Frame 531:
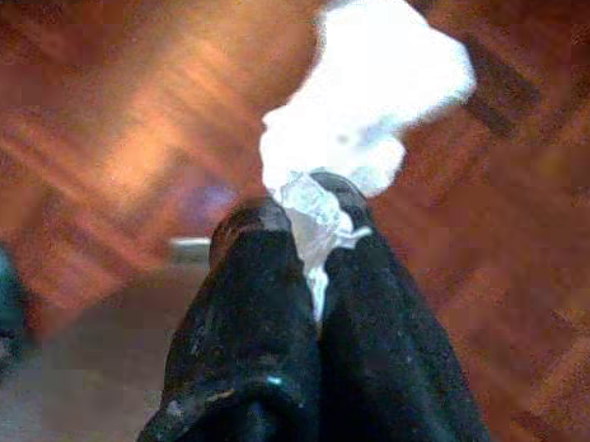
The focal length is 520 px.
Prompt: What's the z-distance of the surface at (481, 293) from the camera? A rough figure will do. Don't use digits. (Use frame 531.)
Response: Six hundred ninety-eight millimetres

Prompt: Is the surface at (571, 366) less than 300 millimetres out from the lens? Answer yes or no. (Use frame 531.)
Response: No

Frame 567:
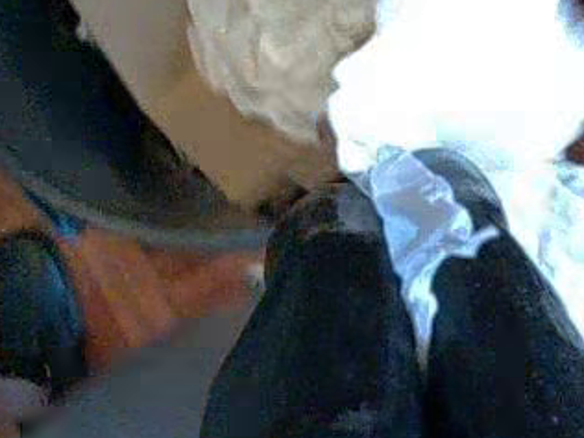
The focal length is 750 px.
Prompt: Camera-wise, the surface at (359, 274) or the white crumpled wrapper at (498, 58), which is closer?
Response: The surface at (359, 274)

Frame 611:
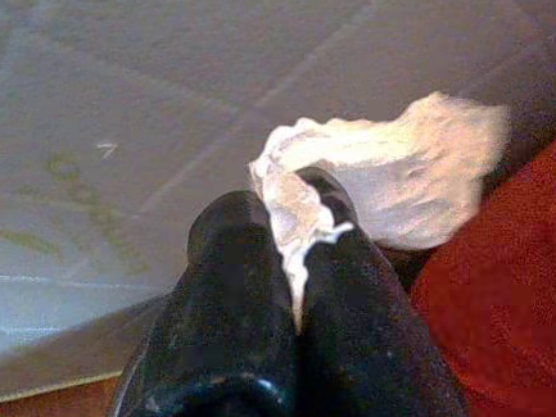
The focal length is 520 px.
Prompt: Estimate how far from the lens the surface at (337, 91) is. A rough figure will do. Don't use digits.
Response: Two hundred fifty millimetres

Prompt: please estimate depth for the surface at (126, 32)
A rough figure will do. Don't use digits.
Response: One hundred eighty-six millimetres

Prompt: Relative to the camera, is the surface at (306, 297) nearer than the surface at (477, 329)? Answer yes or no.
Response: Yes

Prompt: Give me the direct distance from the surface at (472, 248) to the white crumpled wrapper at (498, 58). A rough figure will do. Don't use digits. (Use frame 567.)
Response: Forty-five millimetres

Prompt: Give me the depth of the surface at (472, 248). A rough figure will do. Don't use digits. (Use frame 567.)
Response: Sixty-six millimetres

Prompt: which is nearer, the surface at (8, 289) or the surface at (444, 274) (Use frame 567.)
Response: The surface at (444, 274)

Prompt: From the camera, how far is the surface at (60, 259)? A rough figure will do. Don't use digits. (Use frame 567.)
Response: Six hundred seventy millimetres

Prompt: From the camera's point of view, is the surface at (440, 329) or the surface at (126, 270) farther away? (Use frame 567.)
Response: The surface at (126, 270)

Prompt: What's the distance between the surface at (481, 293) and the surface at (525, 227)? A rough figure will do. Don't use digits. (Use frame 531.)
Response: One hundred six millimetres

